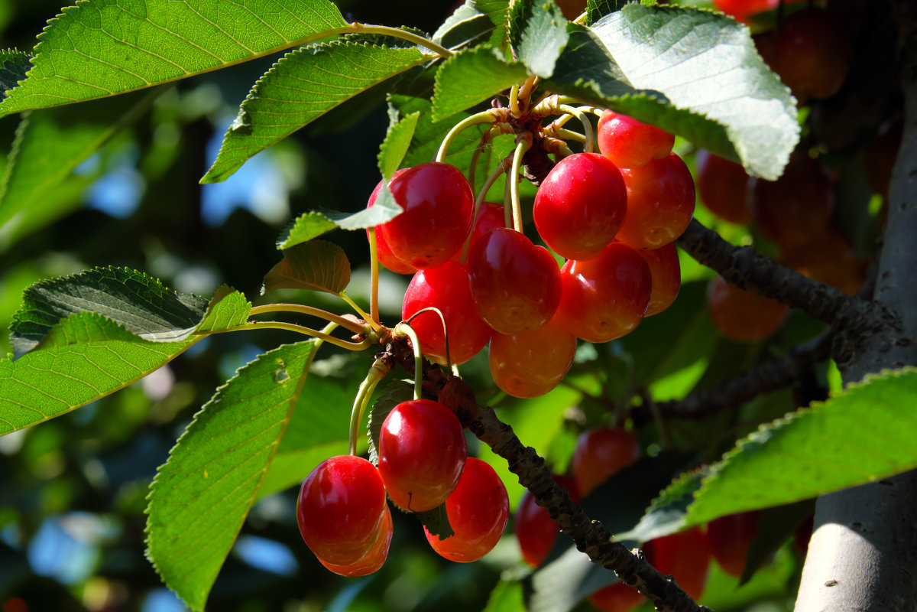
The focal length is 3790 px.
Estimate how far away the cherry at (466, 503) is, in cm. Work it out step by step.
Opposite edges: (492, 467), (438, 554)
Physical size ~ 2.4 cm
Size in pixels = sqrt((492 - 438)**2 + (554 - 467)**2) = 102 px
Distance = focal length * physical size / size in pixels = 3790 * 2.4 / 102 = 89.2 cm
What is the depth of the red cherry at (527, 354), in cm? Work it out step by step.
Opposite edges: (488, 357), (573, 357)
Physical size ~ 2.0 cm
Size in pixels = 573 - 488 = 85 px
Distance = focal length * physical size / size in pixels = 3790 * 2.0 / 85 = 89.2 cm
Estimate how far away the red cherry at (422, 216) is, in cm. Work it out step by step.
Opposite edges: (427, 162), (427, 269)
Physical size ~ 2.5 cm
Size in pixels = 269 - 162 = 107 px
Distance = focal length * physical size / size in pixels = 3790 * 2.5 / 107 = 88.6 cm
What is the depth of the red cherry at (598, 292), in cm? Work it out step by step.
Opposite edges: (609, 243), (609, 341)
Physical size ~ 2.3 cm
Size in pixels = 341 - 243 = 98 px
Distance = focal length * physical size / size in pixels = 3790 * 2.3 / 98 = 88.9 cm
